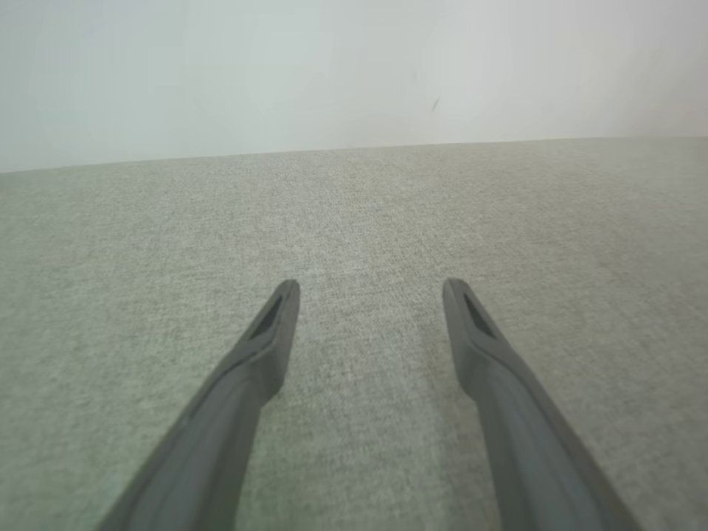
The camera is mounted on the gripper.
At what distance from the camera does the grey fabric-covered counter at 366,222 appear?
It's roughly 21.8 centimeters from the lens.
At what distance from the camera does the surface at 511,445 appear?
It's roughly 8.0 centimeters from the lens.
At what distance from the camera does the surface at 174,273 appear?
It's roughly 17.5 centimeters from the lens.
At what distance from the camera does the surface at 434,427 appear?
It's roughly 9.0 centimeters from the lens.
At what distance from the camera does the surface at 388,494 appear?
It's roughly 7.8 centimeters from the lens.
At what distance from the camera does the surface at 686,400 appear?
It's roughly 9.7 centimeters from the lens.
